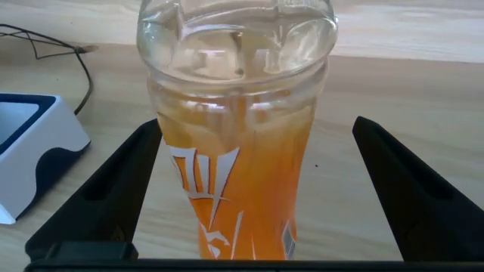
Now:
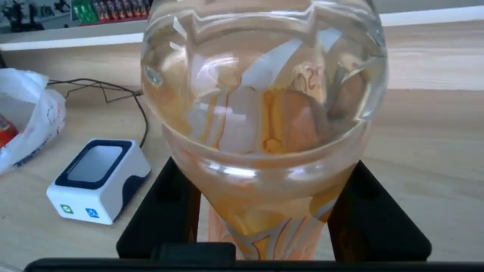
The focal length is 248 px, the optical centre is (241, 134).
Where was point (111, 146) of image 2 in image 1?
[23, 104]
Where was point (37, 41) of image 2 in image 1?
out of view
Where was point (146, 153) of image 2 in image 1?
[84, 121]
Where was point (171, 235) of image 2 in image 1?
on the gripper
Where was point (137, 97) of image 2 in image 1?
[80, 54]
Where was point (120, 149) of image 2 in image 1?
[36, 106]
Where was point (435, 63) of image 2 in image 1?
[447, 29]
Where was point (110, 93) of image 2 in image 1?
[42, 47]
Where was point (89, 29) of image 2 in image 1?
out of view
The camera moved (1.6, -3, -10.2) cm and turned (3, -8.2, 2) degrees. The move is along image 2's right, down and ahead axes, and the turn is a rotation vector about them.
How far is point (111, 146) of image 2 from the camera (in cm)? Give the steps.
Match in image 1: (23, 104)
Lens distortion: small
With the camera's turn undone = (23, 104) rotated by (-3, 8.2, -2) degrees = (79, 126)
Shift in x = 79 - 111 = -32 px
Pixels from centre = 79 - 241 = -162 px
Depth = (focal length * move right - pixels from centre * move ahead) / shift = (248 * 1.6 - (-162) * (-10.2)) / (-32) = (396.8 - 1652.4) / (-32) = -1255.6 / (-32) = 39.2 cm
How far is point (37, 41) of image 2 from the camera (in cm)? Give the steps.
Match in image 1: out of view, so can't triangulate
Estimated depth: about 64.7 cm
